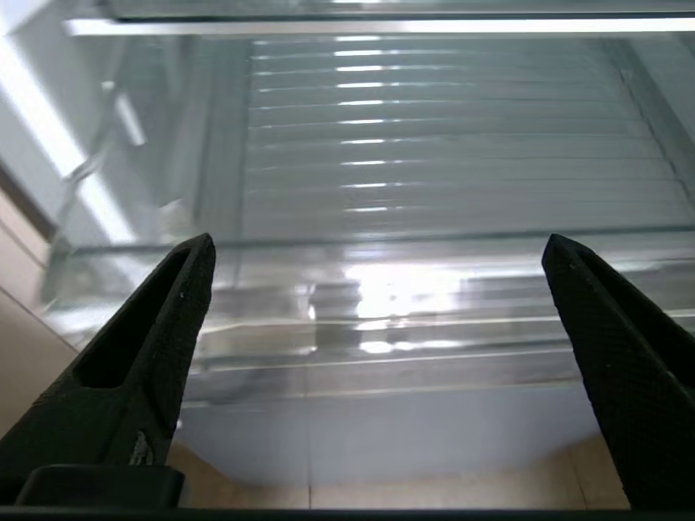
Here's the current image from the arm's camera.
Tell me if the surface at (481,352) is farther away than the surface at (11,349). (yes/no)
No

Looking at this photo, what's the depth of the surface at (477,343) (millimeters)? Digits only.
372

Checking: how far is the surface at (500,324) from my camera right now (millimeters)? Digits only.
378

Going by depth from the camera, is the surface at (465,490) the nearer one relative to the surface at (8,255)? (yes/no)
No

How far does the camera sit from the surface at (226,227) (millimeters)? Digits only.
343

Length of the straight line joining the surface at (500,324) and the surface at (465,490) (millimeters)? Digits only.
823

